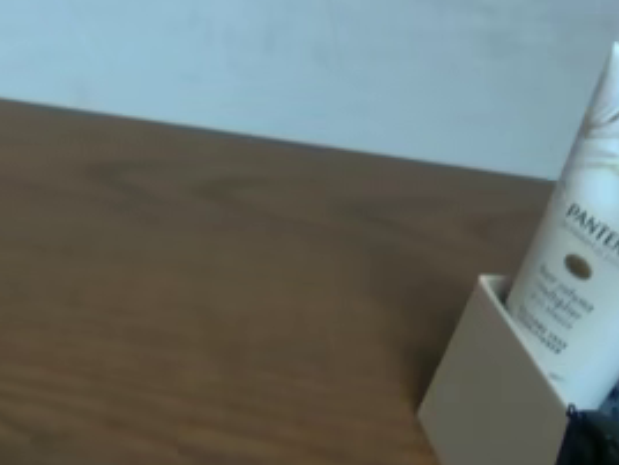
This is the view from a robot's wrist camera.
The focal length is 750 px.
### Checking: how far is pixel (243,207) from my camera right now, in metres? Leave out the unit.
0.541

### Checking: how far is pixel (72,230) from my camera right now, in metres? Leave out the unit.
0.463

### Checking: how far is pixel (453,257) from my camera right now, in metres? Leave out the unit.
0.553

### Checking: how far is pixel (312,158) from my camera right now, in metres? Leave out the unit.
0.633

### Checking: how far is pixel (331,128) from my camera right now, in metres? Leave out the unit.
0.650

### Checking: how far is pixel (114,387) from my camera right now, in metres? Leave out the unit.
0.364

